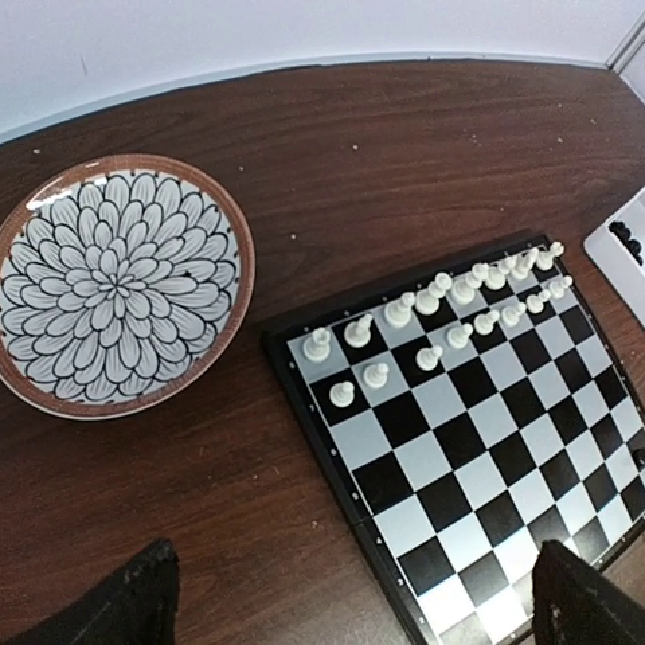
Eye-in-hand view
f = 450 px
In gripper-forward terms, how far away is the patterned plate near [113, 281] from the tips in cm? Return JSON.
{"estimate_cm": 22.3}

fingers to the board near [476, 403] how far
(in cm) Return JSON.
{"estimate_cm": 24.1}

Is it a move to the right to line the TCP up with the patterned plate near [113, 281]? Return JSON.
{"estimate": false}

